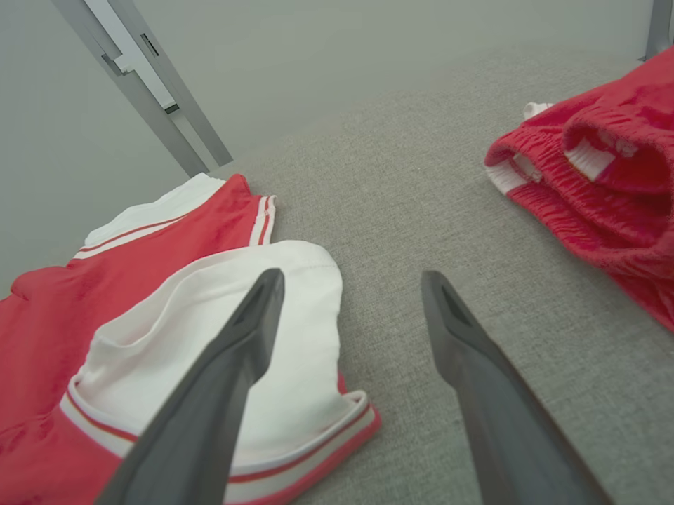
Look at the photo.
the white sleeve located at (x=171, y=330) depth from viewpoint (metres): 0.168
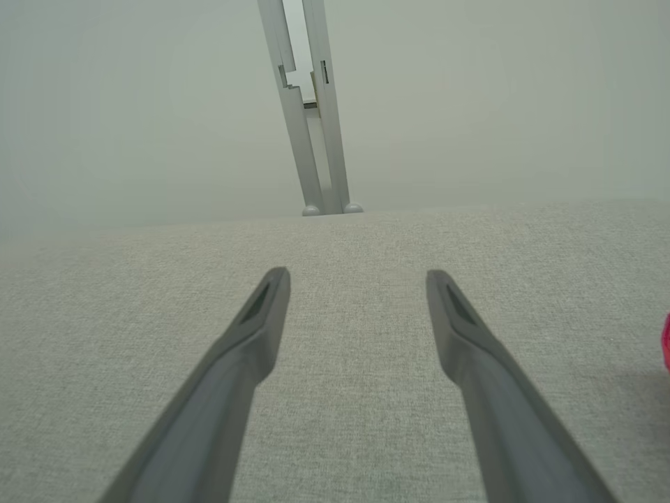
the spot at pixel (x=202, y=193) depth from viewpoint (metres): 0.725
